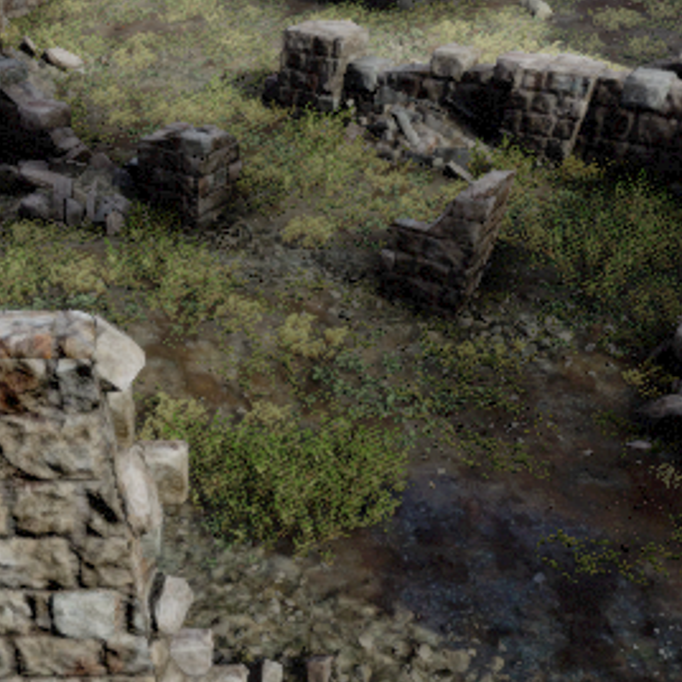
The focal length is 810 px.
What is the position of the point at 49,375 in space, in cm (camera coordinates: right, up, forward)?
(-140, -15, 382)

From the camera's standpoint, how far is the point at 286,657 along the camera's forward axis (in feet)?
26.6

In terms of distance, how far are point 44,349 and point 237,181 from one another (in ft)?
40.9

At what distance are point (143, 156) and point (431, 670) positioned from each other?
10035 millimetres

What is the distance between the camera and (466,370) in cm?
1261

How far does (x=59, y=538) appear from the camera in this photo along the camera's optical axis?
4.29 m

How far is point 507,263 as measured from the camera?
14.7m

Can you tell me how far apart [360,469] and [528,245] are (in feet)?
20.4

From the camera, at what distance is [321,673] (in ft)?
25.7

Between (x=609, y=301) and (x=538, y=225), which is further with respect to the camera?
(x=538, y=225)

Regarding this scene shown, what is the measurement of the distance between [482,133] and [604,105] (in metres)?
2.08

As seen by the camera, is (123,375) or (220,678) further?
(220,678)

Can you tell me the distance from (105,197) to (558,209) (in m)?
7.82

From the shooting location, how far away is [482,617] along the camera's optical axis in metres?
8.93

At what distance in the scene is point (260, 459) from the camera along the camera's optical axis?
9533 mm

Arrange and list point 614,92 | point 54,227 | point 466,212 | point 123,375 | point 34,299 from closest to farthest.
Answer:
point 123,375 → point 34,299 → point 466,212 → point 54,227 → point 614,92

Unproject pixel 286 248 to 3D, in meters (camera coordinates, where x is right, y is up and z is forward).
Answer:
(-1.02, 1.46, 14.52)

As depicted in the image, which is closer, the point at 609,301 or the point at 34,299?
the point at 34,299

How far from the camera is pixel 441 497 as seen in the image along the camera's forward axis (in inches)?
411

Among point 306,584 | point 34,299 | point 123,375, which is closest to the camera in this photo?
point 123,375

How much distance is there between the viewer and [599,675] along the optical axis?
8.50m

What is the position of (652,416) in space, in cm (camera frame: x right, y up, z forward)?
(395, -112, 1184)

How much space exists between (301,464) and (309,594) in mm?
1670
